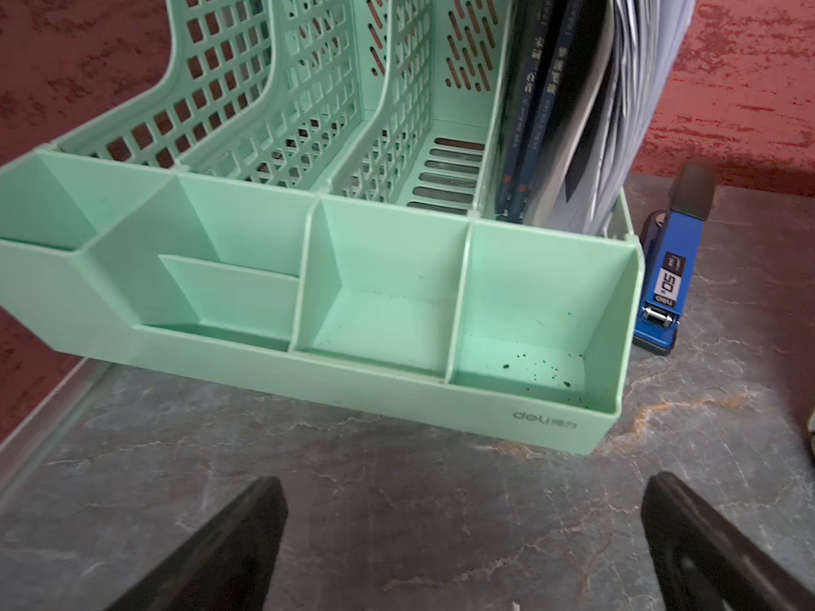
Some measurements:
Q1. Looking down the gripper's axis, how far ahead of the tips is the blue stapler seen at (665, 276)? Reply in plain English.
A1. The approach-axis offset between the TCP and the blue stapler seen at (665, 276) is 6.1 inches.

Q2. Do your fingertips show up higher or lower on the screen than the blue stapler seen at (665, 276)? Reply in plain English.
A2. In the image, the fingertips appear lower than the blue stapler seen at (665, 276).

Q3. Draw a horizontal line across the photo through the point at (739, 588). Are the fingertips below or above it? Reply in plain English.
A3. The fingertips appear above the point at (739, 588) in the photo.

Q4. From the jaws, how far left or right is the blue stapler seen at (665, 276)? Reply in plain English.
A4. I need to move sideways to line up with the blue stapler seen at (665, 276), and the move is 5.1 inches to the right.

